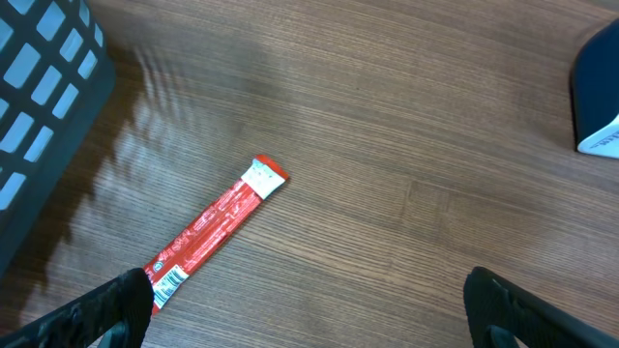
Q: From the jaws, how far left or right is the long red snack packet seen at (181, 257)? Use a full sentence.
A: The left/right displacement of the long red snack packet relative to the tool tip is 0.101m to the left.
Q: How far should I advance the hand so its fingertips are level with the long red snack packet? Use a full sentence.
A: Counting only the direction the gripper points, the long red snack packet is ahead of the jaw tips by 0.121m.
